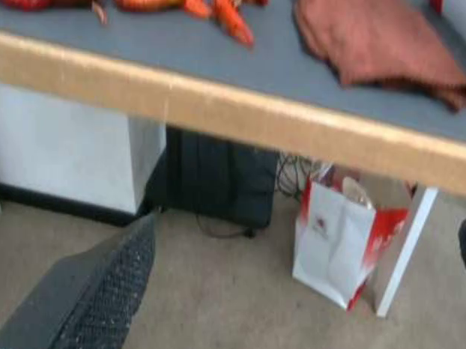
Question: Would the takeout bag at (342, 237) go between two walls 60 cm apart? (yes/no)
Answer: yes

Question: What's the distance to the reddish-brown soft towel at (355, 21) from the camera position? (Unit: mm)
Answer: 316

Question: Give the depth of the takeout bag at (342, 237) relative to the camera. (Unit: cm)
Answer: 106.7

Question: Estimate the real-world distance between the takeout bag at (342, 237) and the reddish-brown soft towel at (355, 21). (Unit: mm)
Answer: 781

